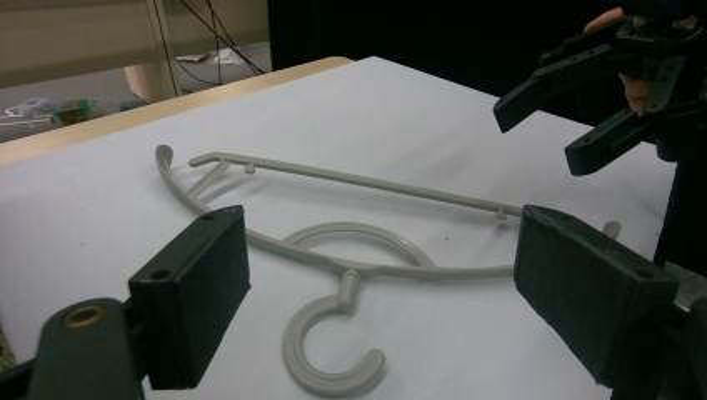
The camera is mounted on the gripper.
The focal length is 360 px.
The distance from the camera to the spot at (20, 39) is 1.228 m.
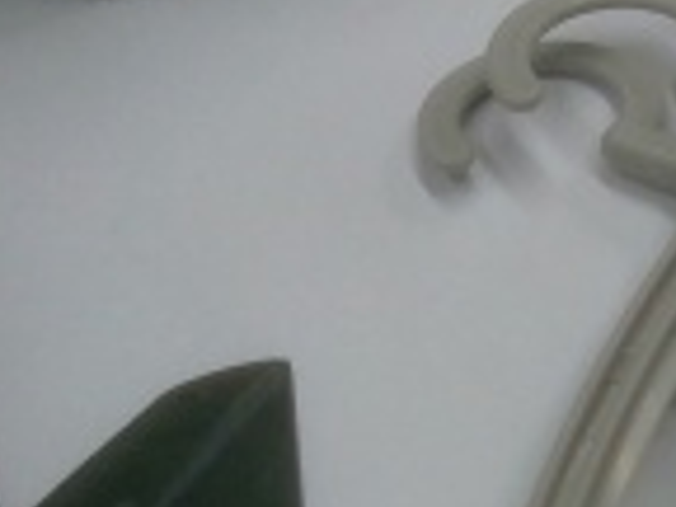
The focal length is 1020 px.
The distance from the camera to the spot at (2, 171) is 0.321 m.
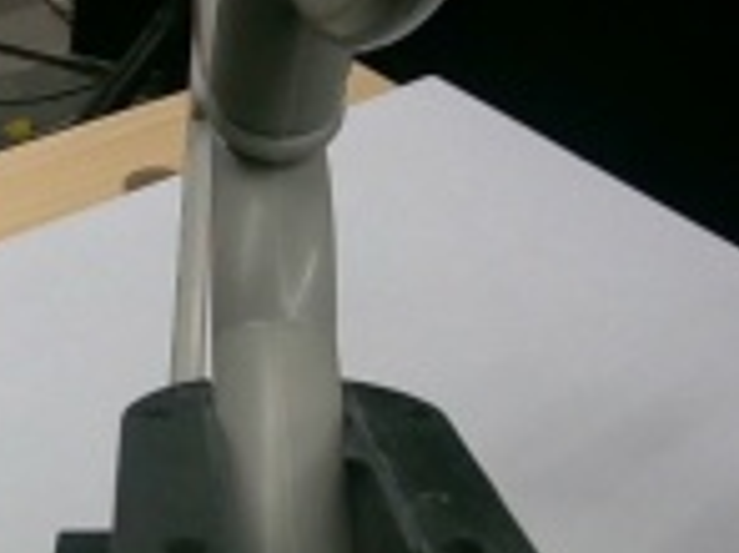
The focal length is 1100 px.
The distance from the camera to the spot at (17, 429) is 0.453 m.
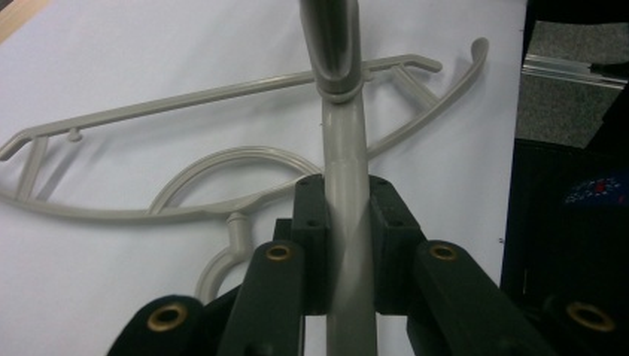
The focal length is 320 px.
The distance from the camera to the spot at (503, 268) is 0.211 m.
